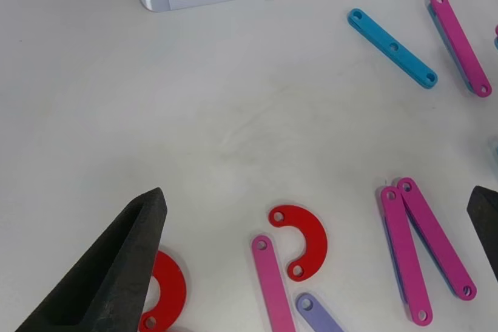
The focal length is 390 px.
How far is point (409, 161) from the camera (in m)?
0.394
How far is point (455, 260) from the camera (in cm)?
36.7
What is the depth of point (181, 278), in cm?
31.7
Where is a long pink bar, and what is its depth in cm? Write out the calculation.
Pixel: (461, 284)
Endpoints: (401, 179), (470, 299)
Span in the image = √((470 − 401)² + (299 − 179)²) = 138 px
True span ≈ 13.1 cm
Distance = focal length × true span / span in the image = 390 × 13.1 / 138 = 37.0 cm
